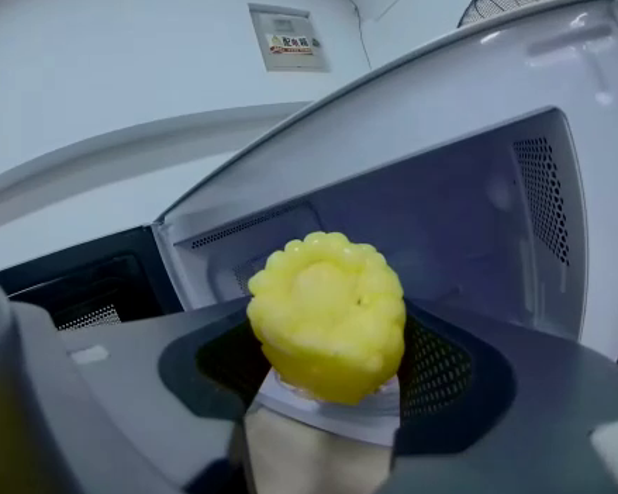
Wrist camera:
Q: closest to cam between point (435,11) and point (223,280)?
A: Point (223,280) is in front.
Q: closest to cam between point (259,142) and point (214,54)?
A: Point (259,142) is in front.
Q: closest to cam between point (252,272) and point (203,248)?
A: Point (203,248) is in front.
